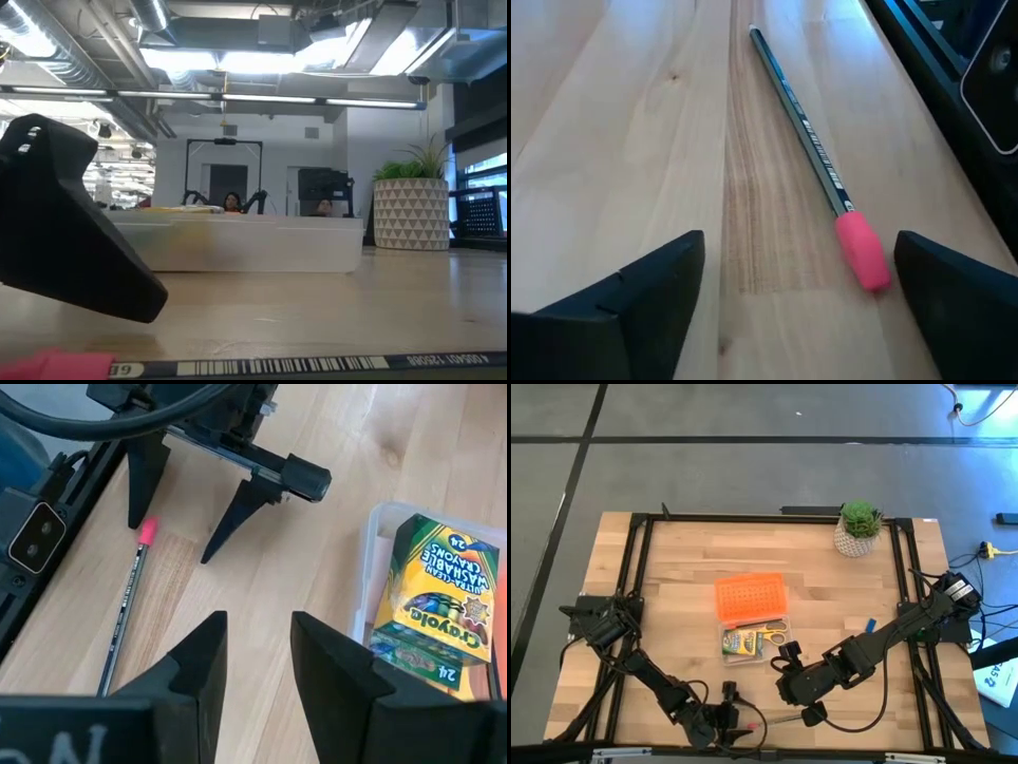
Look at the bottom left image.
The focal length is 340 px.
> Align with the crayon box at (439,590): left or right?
Hmm, right.
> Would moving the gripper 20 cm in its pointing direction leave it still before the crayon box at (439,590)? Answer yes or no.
no
